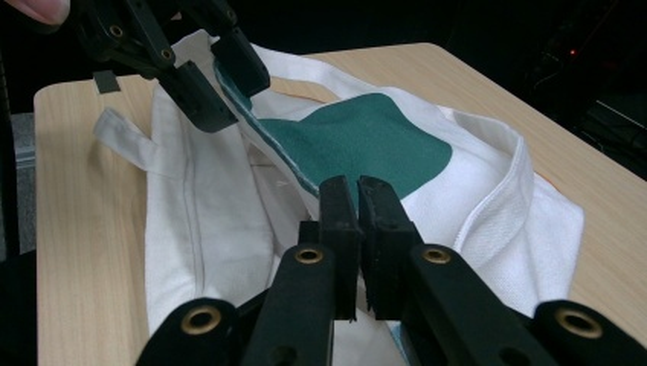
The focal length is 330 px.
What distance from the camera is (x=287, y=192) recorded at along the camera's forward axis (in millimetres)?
301

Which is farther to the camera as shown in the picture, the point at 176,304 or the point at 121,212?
the point at 121,212

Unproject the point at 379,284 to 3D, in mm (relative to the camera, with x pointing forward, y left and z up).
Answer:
(78, -13, -24)

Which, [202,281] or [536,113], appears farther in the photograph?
[536,113]

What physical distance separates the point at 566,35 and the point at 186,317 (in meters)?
2.12

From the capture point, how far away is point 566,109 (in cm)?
150.6

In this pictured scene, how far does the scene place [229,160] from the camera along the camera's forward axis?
0.28 metres

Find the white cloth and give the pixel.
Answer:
(496, 221)

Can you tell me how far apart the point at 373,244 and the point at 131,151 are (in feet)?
0.81

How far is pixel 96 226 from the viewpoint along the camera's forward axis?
0.25 meters

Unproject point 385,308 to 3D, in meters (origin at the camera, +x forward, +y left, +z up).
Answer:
(0.079, -0.015, -0.030)

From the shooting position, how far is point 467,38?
4.484ft

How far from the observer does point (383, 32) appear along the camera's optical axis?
1102 mm

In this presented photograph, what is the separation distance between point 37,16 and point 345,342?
0.23 m

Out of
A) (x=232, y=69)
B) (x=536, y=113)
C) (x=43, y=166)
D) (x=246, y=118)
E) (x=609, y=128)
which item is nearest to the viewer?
(x=246, y=118)

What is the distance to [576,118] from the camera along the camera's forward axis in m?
1.35

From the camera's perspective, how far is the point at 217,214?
0.25 meters

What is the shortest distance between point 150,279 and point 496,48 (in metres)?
1.70
